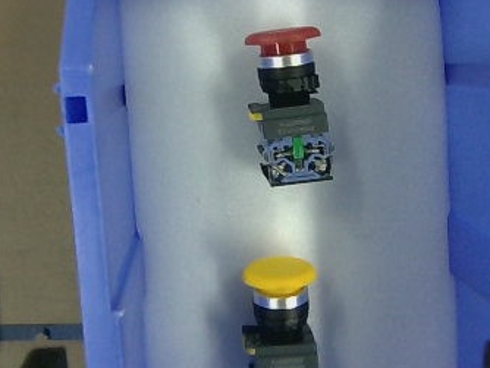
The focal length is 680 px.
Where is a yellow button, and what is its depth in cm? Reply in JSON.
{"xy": [279, 276], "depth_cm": 37.1}
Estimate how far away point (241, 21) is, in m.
0.386
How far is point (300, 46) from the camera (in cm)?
36.2
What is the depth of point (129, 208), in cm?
36.7
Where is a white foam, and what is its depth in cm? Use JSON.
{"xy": [370, 227], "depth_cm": 39.5}
